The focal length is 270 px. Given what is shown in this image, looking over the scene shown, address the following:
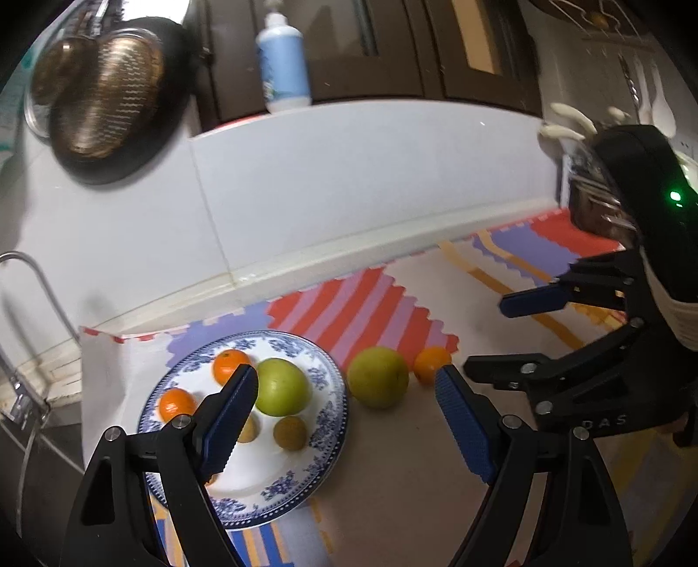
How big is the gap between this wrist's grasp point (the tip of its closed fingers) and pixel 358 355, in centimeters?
7.7

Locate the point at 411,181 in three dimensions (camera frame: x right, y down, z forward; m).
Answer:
(0.095, -0.167, 0.357)

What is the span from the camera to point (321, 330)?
302 mm

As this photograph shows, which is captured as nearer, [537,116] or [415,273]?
[415,273]

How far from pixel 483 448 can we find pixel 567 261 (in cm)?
44.7

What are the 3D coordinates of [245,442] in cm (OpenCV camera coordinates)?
(-8.2, 11.8, 18.4)

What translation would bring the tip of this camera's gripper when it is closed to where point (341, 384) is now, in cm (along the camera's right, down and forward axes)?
(-0.4, 3.9, 8.8)

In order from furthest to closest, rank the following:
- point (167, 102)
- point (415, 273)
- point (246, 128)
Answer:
point (415, 273) > point (246, 128) > point (167, 102)

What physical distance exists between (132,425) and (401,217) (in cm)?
45.8

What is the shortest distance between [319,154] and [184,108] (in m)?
0.181

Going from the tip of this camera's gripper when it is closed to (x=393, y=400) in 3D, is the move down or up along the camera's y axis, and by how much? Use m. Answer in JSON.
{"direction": "down", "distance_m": 0.043}

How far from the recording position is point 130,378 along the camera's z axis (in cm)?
26.4

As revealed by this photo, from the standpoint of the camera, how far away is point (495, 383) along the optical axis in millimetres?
119

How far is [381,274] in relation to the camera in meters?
0.374

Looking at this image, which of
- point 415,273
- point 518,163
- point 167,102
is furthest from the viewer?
point 518,163

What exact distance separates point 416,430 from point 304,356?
12.8 cm

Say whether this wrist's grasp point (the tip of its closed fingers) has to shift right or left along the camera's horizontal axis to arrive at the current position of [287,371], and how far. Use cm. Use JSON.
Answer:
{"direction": "left", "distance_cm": 4.5}

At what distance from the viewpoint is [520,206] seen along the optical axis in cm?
44.2

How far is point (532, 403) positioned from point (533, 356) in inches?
1.03

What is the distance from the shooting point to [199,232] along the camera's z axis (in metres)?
0.296

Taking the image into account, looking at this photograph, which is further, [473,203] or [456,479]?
[473,203]

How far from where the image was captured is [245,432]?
18.3cm

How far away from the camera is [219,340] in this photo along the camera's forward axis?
292 millimetres

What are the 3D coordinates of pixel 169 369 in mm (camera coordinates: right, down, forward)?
(-225, 93, 280)

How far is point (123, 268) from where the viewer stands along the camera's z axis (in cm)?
27.3

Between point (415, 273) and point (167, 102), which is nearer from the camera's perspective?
point (167, 102)

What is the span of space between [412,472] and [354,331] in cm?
16.6
